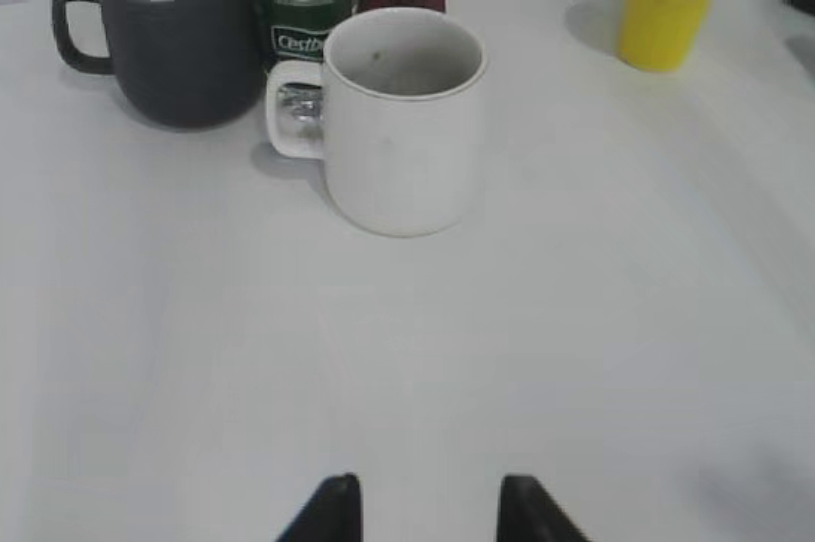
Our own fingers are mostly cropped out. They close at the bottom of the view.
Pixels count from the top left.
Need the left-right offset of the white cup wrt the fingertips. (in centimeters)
Left: 1 cm.
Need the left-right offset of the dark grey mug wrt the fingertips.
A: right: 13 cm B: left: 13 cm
B
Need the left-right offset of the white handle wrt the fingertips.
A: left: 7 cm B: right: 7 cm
A
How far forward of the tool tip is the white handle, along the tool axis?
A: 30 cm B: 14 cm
A
